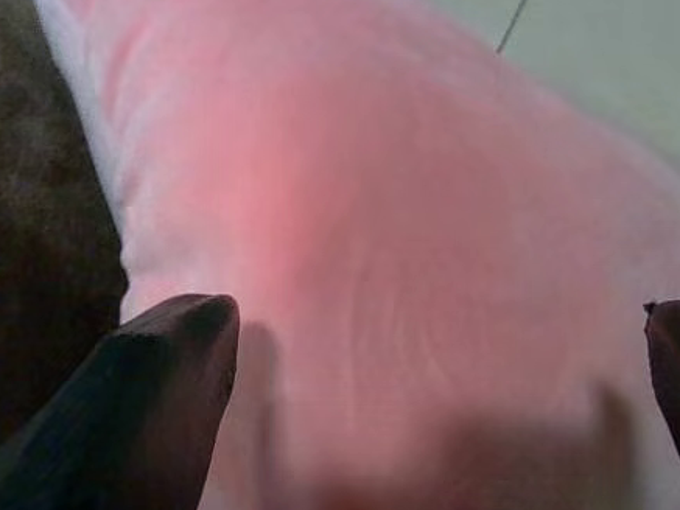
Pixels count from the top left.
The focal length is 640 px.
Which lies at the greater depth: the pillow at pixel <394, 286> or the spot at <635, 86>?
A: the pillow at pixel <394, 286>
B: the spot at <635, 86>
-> B
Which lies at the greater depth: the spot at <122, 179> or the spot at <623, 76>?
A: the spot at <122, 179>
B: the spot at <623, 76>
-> B
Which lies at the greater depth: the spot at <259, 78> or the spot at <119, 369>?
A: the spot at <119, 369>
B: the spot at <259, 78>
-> B
